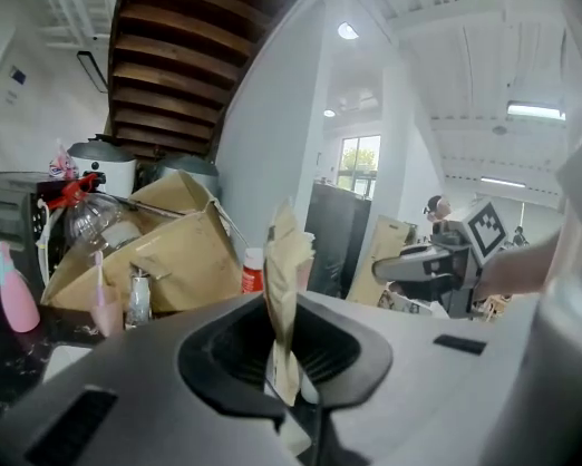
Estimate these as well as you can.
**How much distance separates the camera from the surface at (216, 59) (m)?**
Estimated at 0.966 m.

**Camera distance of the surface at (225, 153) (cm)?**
Depth: 186.6 cm.

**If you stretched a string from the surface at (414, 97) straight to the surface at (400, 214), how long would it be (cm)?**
Around 114.8 cm.

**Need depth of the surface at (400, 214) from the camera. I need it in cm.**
Estimated at 124.5 cm.

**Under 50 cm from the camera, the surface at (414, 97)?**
No

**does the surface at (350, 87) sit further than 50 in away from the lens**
Yes

